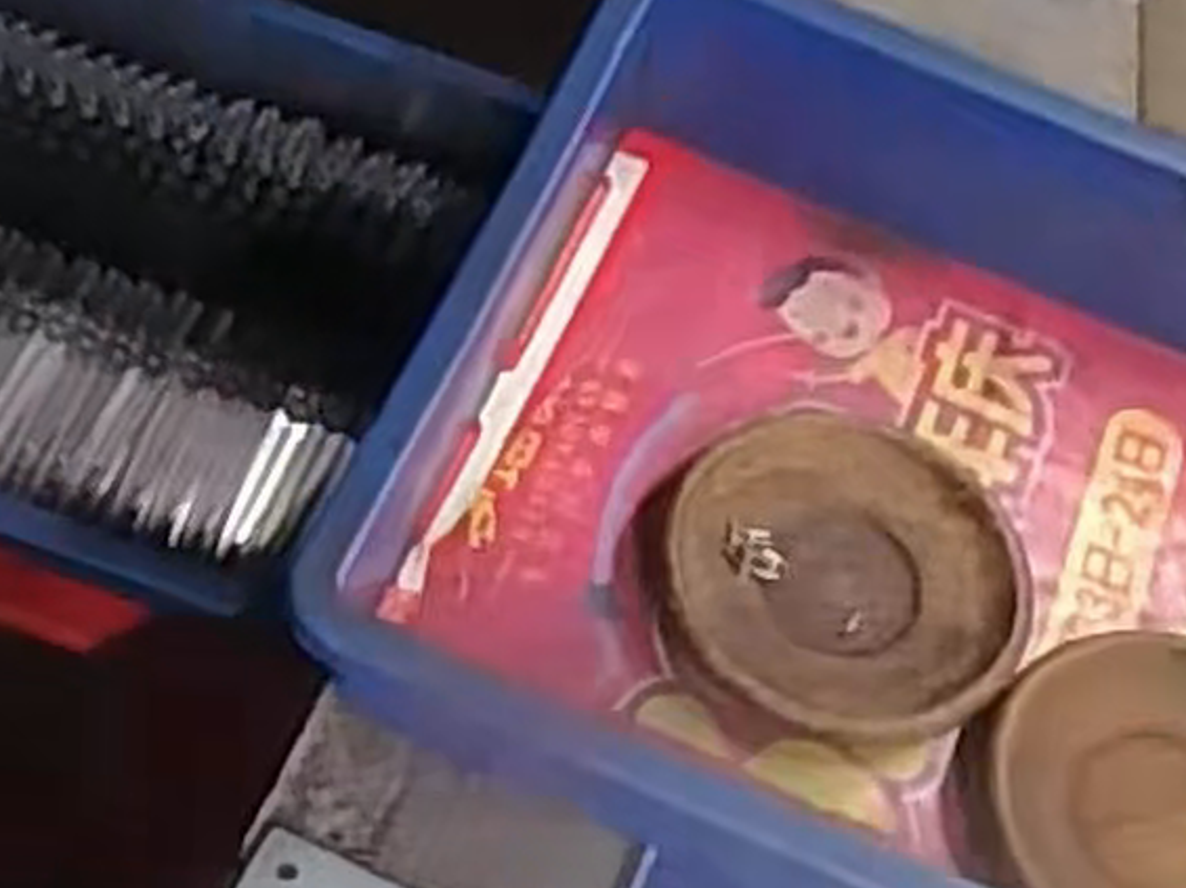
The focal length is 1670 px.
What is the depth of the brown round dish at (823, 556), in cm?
53.2
